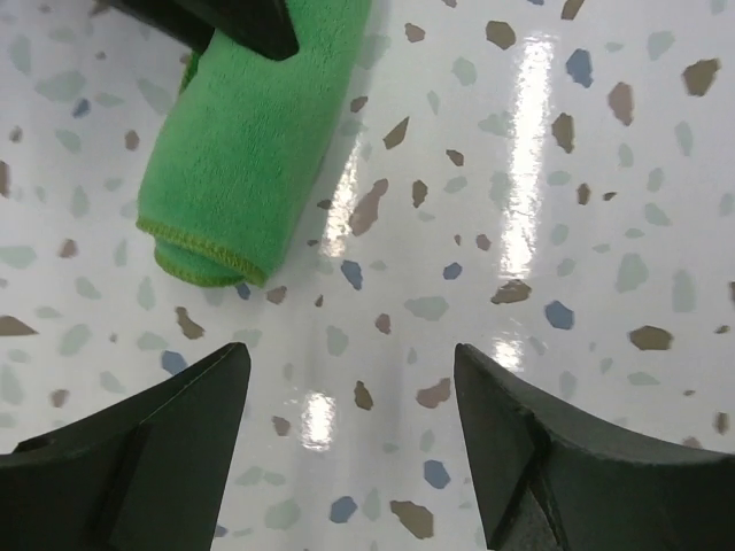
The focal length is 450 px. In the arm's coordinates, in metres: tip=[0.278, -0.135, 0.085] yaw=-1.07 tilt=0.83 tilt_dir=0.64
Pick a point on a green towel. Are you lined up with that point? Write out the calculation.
Green towel: pixel (244, 140)
Going straight down, the gripper lands at: (379, 324)
Error right in the image ~ -0.044 m
Error up in the image ~ 0.076 m
Image right, in the arm's axes = (cos(yaw), sin(yaw)) = (cos(-1.07), sin(-1.07)) = (0.480, -0.877)
Image up, in the arm's axes = (-sin(yaw), cos(yaw)) = (0.877, 0.480)
Move = error right * image right + error up * image up = -0.044 * (0.480, -0.877) + 0.076 * (0.877, 0.480) = (0.046, 0.075) m
Target = tip + move = (0.278, -0.135) + (0.046, 0.075) = (0.324, -0.060) m
Length of the move = sqrt(0.046**2 + 0.075**2) = 0.088 m
Lined up (within 0.02 m)? 0.088 >= 0.02, so no
